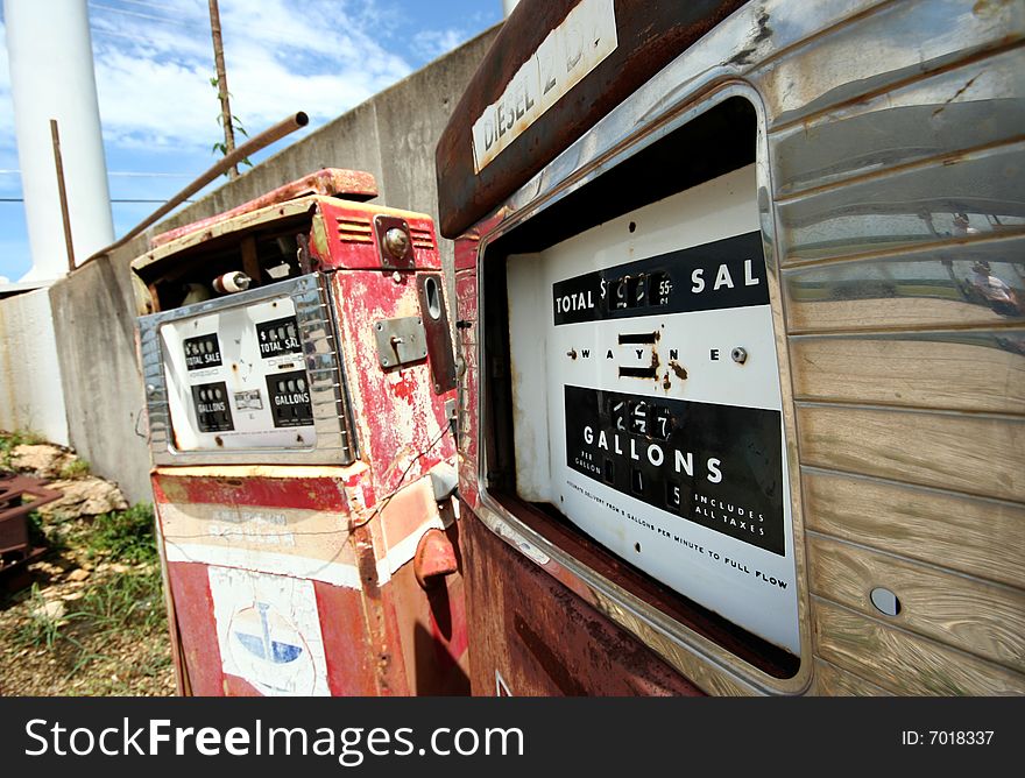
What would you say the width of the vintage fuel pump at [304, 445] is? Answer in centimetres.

55.7

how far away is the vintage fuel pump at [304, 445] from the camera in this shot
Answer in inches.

50.4

